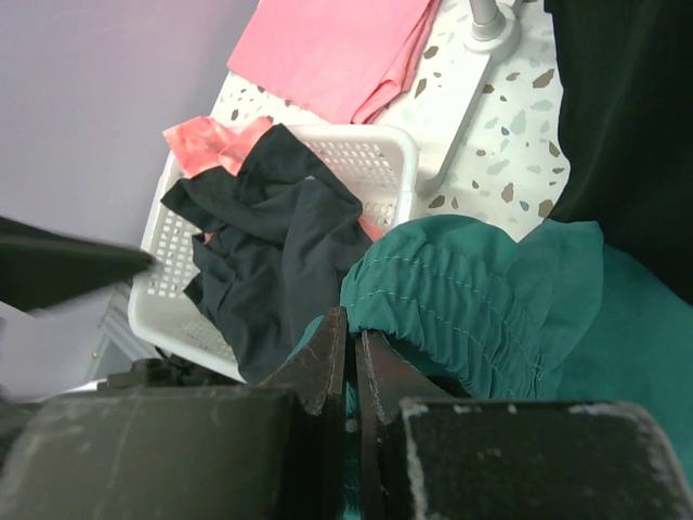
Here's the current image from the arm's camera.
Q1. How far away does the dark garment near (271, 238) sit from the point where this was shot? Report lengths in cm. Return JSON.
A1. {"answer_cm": 47.3}

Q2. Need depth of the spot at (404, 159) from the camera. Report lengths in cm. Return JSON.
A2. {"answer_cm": 37.8}

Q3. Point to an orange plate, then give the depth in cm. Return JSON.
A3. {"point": null, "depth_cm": null}

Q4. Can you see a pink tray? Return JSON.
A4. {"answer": false}

